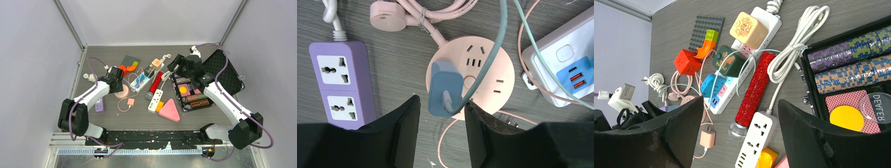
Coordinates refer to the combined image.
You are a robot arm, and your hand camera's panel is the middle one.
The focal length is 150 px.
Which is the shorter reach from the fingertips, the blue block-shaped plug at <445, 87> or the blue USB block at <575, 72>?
The blue block-shaped plug.

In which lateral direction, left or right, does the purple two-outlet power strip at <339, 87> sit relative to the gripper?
Hmm, left.

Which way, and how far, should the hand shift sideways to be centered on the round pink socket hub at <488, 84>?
Approximately 51 mm to the right.

